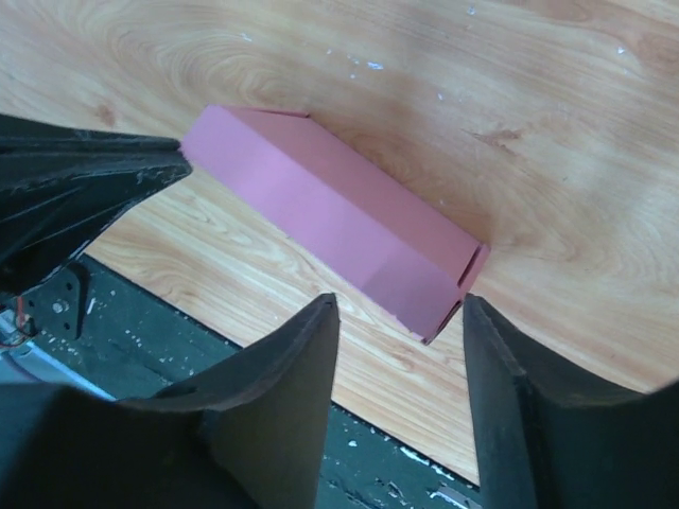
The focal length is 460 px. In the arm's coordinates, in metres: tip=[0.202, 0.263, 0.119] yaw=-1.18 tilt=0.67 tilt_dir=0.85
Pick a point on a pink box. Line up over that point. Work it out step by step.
Pink box: pixel (380, 238)
Spot straight below the gripper: (399, 289)
Offset right in the image ~ -0.009 m
Offset up in the image ~ 0.018 m
Image right, in the arm's axes = (cos(yaw), sin(yaw)) = (cos(-1.18), sin(-1.18)) = (0.381, -0.925)
Image up, in the arm's axes = (-sin(yaw), cos(yaw)) = (0.925, 0.381)
Move = offset right * image right + offset up * image up = -0.009 * (0.381, -0.925) + 0.018 * (0.925, 0.381) = (0.013, 0.015) m
New position = tip + move = (0.202, 0.263) + (0.013, 0.015) = (0.215, 0.278) m
Length of the move = sqrt(0.013**2 + 0.015**2) = 0.01985 m
Lined up before moving (within 0.02 m)? 0.01985 < 0.02, so yes
